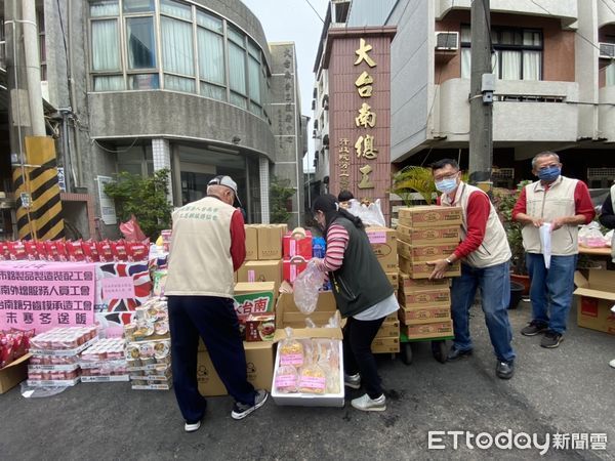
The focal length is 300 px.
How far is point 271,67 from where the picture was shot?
45.1ft

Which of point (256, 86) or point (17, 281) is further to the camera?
point (256, 86)

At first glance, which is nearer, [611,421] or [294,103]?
[611,421]

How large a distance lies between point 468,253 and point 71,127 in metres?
8.72

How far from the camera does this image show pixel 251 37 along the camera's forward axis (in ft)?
34.8

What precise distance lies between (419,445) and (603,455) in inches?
42.4

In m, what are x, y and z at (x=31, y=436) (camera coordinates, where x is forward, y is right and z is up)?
(2.20, -1.99, -1.49)

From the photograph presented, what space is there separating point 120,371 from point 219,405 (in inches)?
42.9

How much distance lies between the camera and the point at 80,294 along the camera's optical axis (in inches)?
125

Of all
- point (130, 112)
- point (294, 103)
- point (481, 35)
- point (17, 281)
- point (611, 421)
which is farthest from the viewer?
point (294, 103)

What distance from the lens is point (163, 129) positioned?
7.88 meters

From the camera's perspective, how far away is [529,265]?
3363 mm

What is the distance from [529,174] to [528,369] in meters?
9.49

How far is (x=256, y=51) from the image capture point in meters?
11.2

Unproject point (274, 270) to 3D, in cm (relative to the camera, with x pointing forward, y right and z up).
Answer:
(350, -38, -46)

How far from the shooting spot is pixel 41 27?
291 inches

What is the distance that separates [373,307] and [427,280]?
86 centimetres

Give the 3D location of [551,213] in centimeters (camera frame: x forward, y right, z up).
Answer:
(305, 244, 17)

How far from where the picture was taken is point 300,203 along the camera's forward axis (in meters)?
15.0

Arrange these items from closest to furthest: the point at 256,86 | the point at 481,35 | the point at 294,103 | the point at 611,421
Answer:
the point at 611,421 < the point at 481,35 < the point at 256,86 < the point at 294,103

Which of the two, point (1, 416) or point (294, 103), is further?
point (294, 103)

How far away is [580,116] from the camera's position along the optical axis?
28.5ft

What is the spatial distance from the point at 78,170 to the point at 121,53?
10.4ft
